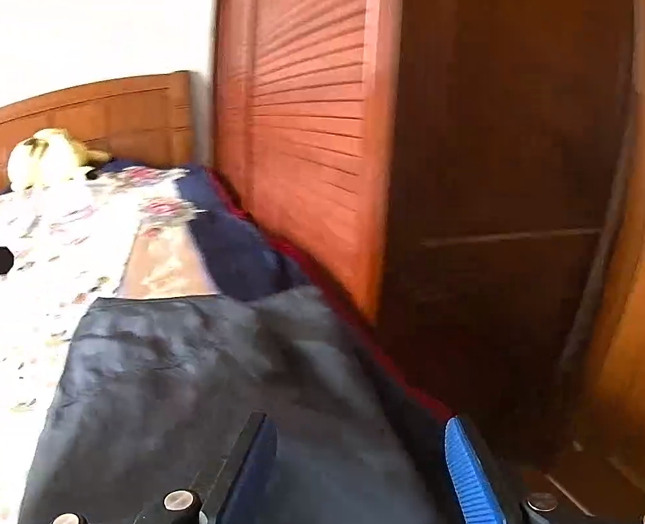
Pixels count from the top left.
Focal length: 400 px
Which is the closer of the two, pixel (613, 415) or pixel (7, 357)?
pixel (7, 357)
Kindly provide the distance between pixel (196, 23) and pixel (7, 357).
roughly 1.713m
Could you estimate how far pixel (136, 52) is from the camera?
roughly 1.603m
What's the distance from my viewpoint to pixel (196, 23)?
roughly 1.662m
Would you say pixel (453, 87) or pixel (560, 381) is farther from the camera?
pixel (560, 381)
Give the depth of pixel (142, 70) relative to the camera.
roughly 1.650m
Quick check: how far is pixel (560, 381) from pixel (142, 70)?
roughly 2.011m
